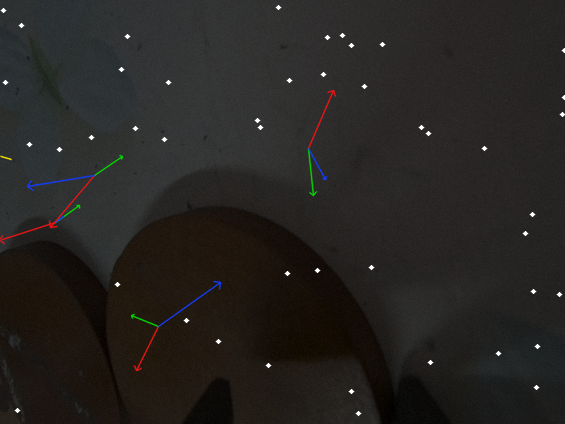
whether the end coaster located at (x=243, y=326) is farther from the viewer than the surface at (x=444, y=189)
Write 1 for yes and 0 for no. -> 1
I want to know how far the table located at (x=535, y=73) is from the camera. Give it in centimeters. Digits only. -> 6.5
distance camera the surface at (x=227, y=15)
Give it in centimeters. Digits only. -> 10.1
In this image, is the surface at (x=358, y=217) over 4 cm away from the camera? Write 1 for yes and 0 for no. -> 1
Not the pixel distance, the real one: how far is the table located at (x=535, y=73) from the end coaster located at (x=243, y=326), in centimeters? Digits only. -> 9.2
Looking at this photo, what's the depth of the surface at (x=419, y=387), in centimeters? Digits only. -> 8.6
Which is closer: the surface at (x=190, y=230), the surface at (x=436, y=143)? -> surface at (x=436, y=143)
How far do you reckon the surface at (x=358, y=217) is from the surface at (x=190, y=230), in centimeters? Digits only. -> 5.1
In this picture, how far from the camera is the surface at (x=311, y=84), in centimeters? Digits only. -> 9.2
